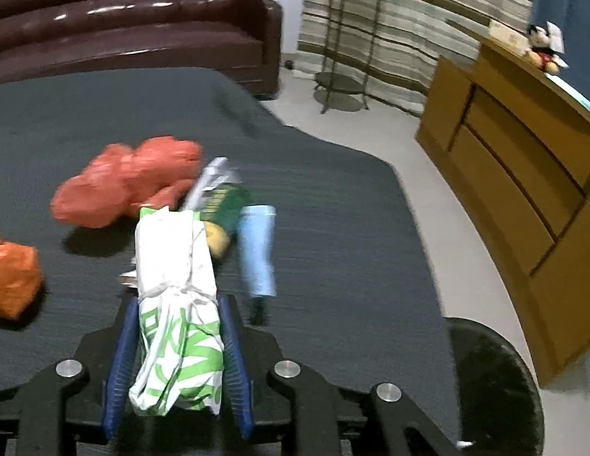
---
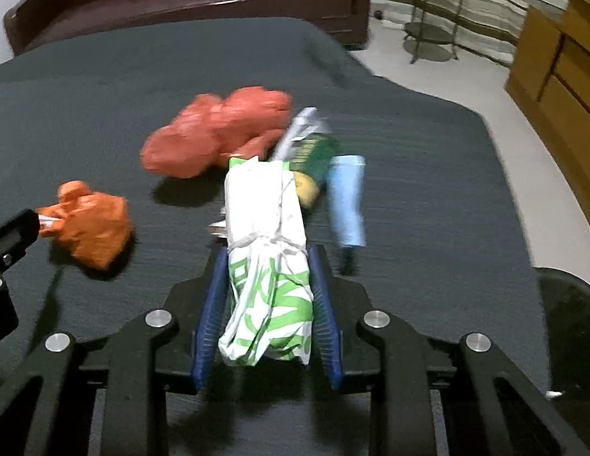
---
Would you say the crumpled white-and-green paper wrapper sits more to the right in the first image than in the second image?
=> no
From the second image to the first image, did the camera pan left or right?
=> right
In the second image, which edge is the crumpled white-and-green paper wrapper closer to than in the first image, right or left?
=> right
